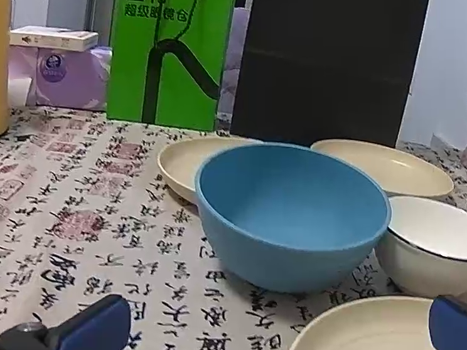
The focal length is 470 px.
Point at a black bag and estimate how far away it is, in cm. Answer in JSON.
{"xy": [334, 36], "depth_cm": 66.3}
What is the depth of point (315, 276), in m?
0.32
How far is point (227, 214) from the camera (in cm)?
39.2
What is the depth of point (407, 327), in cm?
31.5
